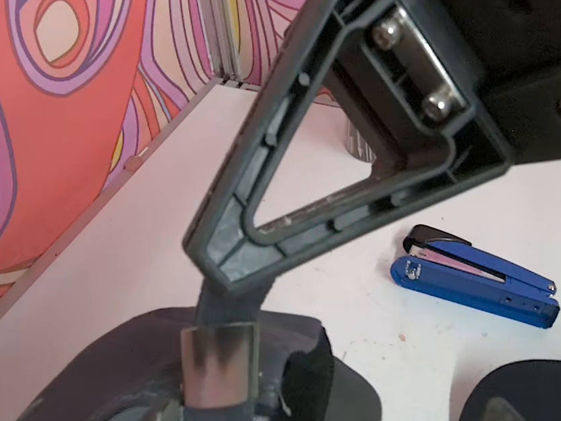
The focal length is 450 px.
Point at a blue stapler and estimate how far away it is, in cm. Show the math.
Location: (446, 269)
Endpoints: (469, 306), (487, 253)
Apparent size = sqrt((487 - 469)^2 + (306 - 253)^2) = 56 px
Physical size: about 5.2 cm
Distance from the camera = focal length * physical size / apparent size = 450 * 5.2 / 56 = 41.8 cm
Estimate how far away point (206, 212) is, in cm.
10.7
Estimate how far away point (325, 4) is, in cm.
10.9
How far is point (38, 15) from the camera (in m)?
0.480
